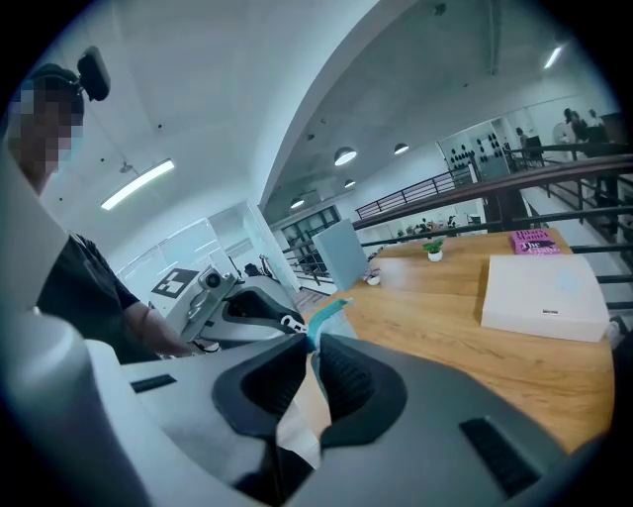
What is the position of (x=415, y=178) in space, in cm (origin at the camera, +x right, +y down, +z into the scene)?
(364.8, -296.5, 448.5)

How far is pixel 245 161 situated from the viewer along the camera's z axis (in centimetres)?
245.8

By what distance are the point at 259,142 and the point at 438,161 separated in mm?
5459

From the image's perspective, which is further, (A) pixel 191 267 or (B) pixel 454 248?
(B) pixel 454 248

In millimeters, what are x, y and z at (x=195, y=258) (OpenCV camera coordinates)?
(-2365, -17, 2466)

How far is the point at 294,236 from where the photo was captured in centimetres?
575.1

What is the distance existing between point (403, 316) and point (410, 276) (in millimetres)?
227

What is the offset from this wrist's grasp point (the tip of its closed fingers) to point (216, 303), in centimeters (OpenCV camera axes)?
(-10.9, -0.2, 4.4)

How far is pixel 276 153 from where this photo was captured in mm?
1581

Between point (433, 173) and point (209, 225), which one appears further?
point (433, 173)

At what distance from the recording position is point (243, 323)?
0.118 meters

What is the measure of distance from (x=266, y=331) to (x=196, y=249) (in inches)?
130.95

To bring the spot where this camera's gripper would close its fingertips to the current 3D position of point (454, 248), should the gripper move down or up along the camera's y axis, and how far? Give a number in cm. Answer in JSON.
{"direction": "up", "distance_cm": 10.8}

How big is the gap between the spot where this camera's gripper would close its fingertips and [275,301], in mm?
43

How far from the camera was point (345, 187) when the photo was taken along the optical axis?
595.4 cm

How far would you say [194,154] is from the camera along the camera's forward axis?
190.9 centimetres

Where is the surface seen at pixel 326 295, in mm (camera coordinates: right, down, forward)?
(181, 605, 2479)

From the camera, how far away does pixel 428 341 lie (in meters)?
0.298

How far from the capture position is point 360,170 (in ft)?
17.841

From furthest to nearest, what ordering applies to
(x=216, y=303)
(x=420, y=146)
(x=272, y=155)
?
(x=420, y=146) > (x=272, y=155) > (x=216, y=303)

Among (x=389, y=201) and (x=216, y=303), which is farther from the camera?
(x=389, y=201)

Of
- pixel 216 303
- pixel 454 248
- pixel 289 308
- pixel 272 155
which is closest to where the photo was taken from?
pixel 289 308

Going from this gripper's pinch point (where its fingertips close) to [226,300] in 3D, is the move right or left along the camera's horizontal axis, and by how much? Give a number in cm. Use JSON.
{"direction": "left", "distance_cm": 9.9}

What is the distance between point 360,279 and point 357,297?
6.13 inches

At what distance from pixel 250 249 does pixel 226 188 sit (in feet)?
8.099

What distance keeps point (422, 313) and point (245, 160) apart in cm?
336.8

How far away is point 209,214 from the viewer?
8.286 feet
